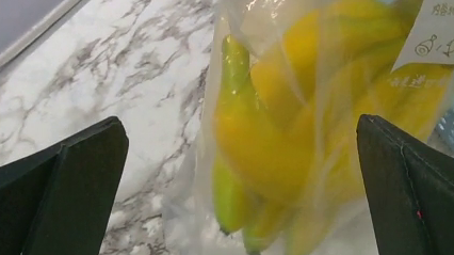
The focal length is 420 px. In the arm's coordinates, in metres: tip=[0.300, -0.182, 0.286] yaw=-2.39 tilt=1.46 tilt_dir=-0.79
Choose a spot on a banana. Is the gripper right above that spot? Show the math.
Banana: at (233, 202)
Spot straight below the gripper: (281, 192)
Offset right in the image ≈ -0.028 m
Offset up in the image ≈ -0.002 m
Image right, in the arm's axes = (cos(yaw), sin(yaw)) = (cos(-2.39), sin(-2.39)) = (-0.731, -0.683)
Image up, in the arm's axes = (-sin(yaw), cos(yaw)) = (0.683, -0.731)
Move = offset right × image right + offset up × image up = -0.028 × (-0.731, -0.683) + (-0.002) × (0.683, -0.731) = (0.019, 0.021) m
Goal = tip + move = (0.300, -0.182) + (0.019, 0.021) = (0.319, -0.161) m
Distance to move = √(0.019² + 0.021²) = 0.028 m
Lined up (within 0.02 m)? 0.028 ≥ 0.02, so no
